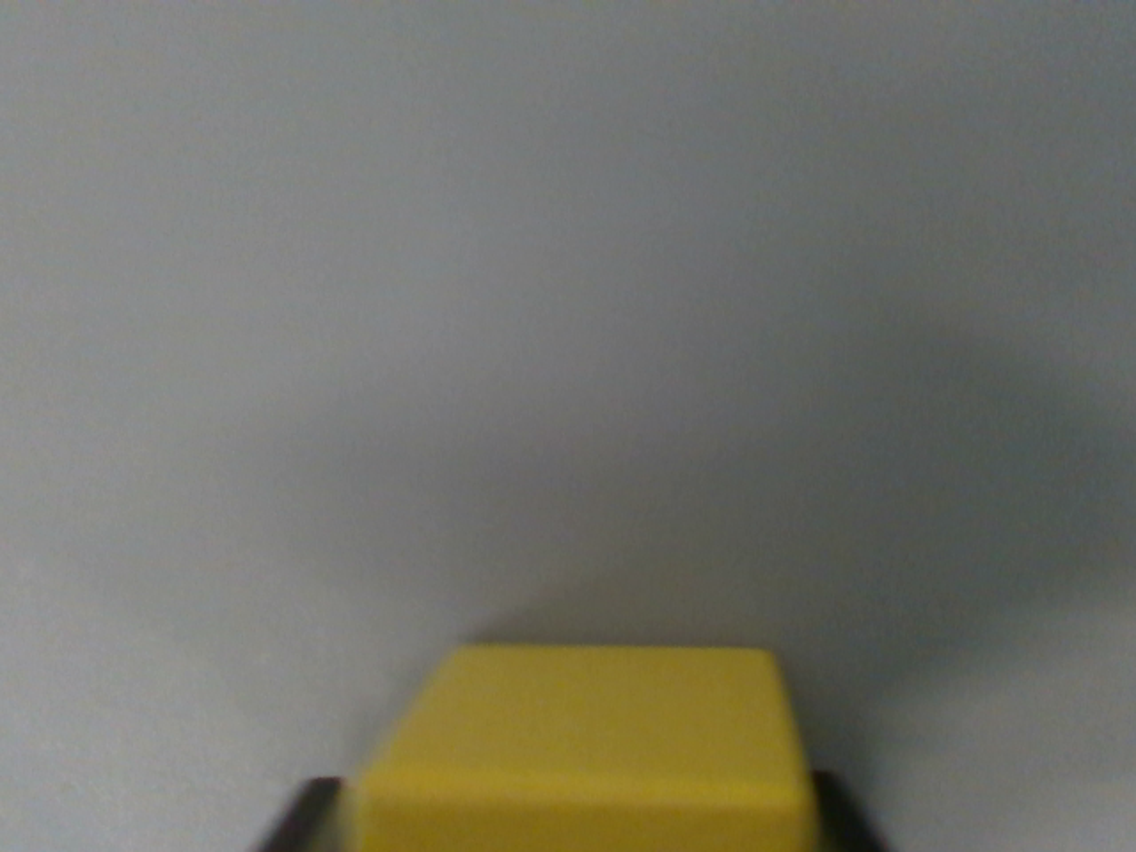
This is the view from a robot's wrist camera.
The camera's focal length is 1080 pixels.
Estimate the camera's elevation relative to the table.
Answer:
Roughly 13.7 centimeters.
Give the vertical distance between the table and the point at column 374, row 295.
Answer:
Roughly 0.0 centimeters.
